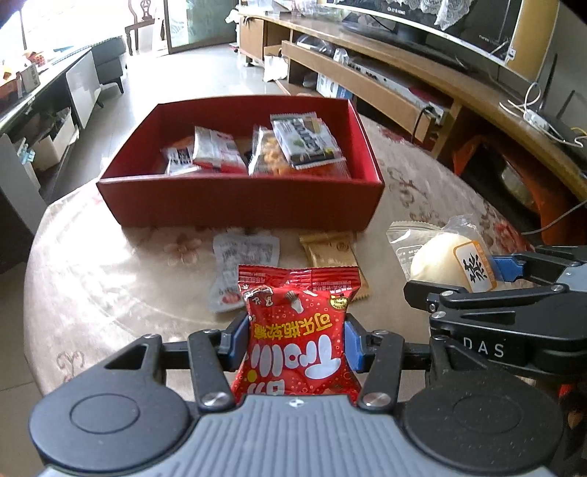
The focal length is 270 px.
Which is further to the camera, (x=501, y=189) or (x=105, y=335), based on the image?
(x=501, y=189)

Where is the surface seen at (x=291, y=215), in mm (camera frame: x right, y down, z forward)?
(-4, -37, 261)

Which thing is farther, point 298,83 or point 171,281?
point 298,83

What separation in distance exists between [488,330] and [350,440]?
3.33 inches

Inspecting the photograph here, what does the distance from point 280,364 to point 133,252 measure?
0.21 metres

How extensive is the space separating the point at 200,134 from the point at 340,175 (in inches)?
7.24

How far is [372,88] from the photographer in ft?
1.65

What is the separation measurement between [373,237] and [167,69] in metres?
2.04

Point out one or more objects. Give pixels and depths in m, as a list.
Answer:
- red box (239, 204): 0.247 m
- steamed cake (446, 260): 0.156 m
- red candy packet (297, 331): 0.135 m
- white sachet (229, 260): 0.243 m
- tan biscuit pack (330, 253): 0.255 m

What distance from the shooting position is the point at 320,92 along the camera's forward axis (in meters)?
0.85

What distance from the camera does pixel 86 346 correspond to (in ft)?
0.62

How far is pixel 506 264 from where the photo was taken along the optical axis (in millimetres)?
151

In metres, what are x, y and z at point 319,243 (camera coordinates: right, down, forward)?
(0.023, -0.011, 0.263)

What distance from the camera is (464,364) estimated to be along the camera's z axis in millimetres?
75

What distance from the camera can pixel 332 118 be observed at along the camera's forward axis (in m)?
0.35

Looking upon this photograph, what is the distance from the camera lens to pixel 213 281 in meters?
0.24

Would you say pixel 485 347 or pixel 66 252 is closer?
pixel 485 347

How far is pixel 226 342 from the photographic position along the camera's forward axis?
0.10 m
